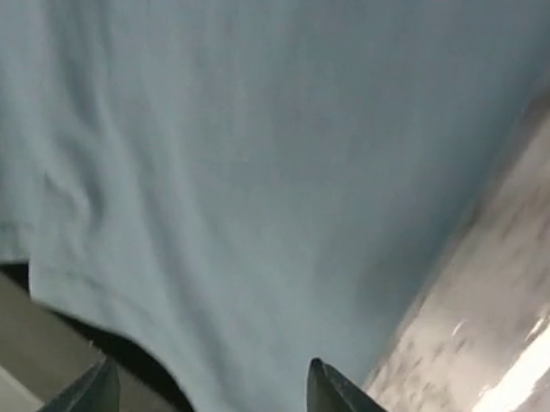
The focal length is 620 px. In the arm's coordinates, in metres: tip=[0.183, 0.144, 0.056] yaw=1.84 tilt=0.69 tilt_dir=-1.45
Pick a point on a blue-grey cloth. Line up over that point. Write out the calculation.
Blue-grey cloth: pixel (231, 118)
Spot straight below the gripper: (321, 271)
Error right in the image ≈ -0.032 m
Error up in the image ≈ 0.037 m
Image right, in the arm's axes = (cos(yaw), sin(yaw)) = (cos(1.84), sin(1.84)) = (-0.266, 0.964)
Image up, in the arm's axes = (-sin(yaw), cos(yaw)) = (-0.964, -0.266)
Move = error right × image right + error up × image up = -0.032 × (-0.266, 0.964) + 0.037 × (-0.964, -0.266) = (-0.027, -0.041) m
Goal = tip + move = (0.183, 0.144) + (-0.027, -0.041) = (0.156, 0.103) m
Length of the move = √((-0.027)² + (-0.041)²) = 0.049 m
Already lined up (within 0.02 m)? 0.049 ≥ 0.02, so no
